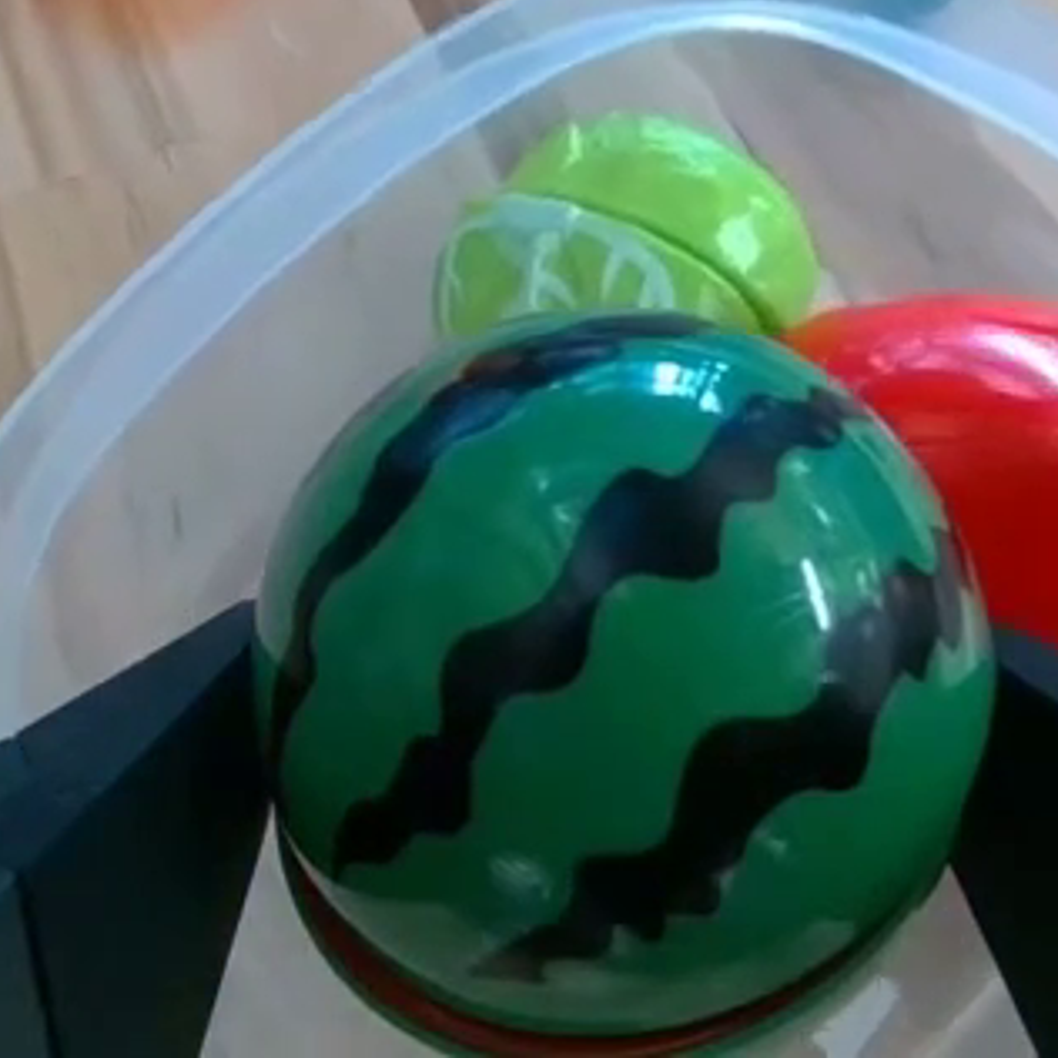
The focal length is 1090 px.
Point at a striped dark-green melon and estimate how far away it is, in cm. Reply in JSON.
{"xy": [621, 641], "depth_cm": 6.6}
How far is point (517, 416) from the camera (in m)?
0.07
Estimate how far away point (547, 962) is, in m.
0.07
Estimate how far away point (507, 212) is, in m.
0.13
